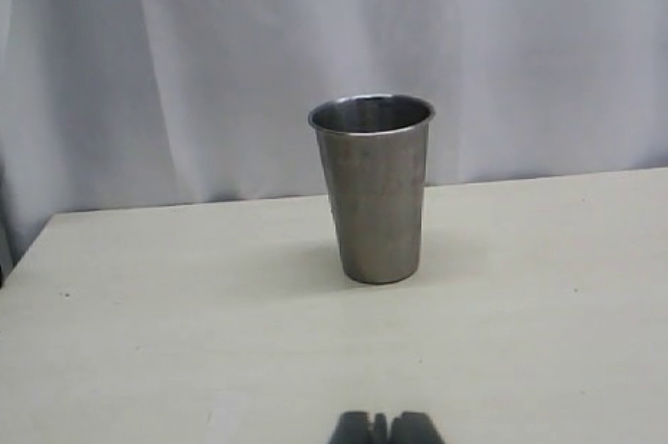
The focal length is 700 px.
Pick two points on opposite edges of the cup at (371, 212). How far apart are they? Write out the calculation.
True span ≈ 14.1 cm
Endpoints: (371, 95), (371, 282)
Span in the image = 282 − 95 = 187 px
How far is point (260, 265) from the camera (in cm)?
56.1
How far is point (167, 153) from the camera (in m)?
0.642
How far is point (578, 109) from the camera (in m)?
0.658
